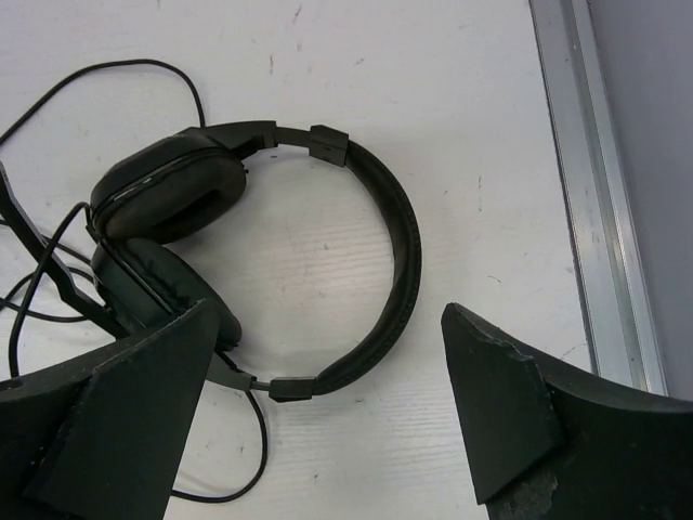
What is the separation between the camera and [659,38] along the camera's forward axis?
0.272 meters

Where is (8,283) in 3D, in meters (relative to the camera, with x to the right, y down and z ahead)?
(-0.239, 0.012, 0.296)

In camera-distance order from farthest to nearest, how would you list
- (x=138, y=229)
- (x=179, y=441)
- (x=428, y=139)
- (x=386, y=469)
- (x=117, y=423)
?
(x=428, y=139) > (x=386, y=469) > (x=138, y=229) > (x=179, y=441) > (x=117, y=423)

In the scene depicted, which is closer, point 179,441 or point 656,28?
point 179,441

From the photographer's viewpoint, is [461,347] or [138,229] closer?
[461,347]

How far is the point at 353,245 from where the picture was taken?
0.935ft

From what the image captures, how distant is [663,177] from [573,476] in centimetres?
29.2

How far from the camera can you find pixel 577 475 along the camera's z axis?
0.223ft

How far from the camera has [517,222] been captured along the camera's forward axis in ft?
0.921

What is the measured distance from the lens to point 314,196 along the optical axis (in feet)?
0.954

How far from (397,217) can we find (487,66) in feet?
0.443

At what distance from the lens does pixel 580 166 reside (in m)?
0.294

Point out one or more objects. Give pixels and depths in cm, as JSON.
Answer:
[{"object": "headband", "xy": [401, 238], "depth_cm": 25.7}]

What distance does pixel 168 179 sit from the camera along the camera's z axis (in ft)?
0.730

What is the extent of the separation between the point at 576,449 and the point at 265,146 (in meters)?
0.241

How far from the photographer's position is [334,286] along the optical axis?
0.927ft

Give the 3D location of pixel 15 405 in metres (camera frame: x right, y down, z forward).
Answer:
(-0.049, 0.021, 0.062)

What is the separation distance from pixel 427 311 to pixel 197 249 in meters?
0.161
